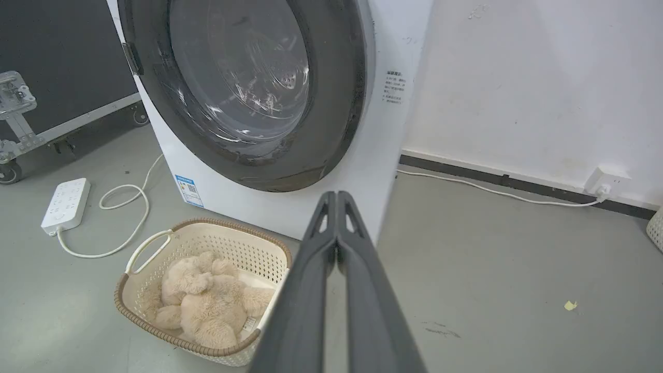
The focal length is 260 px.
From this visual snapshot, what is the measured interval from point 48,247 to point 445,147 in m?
1.31

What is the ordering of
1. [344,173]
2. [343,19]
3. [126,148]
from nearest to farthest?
[343,19] < [344,173] < [126,148]

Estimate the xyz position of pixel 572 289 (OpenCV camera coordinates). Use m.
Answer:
(0.632, 0.278, 0.632)

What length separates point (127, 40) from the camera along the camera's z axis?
467 millimetres

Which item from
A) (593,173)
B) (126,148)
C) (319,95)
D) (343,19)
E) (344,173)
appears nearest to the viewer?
(343,19)

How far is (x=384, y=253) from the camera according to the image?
0.72m

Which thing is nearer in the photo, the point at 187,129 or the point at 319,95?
the point at 319,95

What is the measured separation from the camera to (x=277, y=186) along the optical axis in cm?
50.7

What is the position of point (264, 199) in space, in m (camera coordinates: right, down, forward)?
(-0.165, 0.040, 0.644)

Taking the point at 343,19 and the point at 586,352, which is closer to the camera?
the point at 343,19

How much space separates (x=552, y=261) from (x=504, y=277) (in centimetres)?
17.8

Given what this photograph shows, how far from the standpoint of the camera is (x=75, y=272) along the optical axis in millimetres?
629

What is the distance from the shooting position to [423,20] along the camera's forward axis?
1.042 feet

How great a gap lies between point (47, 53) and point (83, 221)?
0.60m

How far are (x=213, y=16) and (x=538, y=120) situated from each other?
0.95 metres

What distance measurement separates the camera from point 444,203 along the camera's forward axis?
88.7 centimetres

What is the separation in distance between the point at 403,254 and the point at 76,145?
58.15 inches

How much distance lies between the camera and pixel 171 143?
649 millimetres

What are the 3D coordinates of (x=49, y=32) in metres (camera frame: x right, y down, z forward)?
(-0.951, -0.513, 0.800)

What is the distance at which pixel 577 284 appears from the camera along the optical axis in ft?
2.11

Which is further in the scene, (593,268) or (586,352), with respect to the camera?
(593,268)

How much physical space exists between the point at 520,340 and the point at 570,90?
70.6cm

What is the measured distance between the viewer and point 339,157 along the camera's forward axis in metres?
0.40
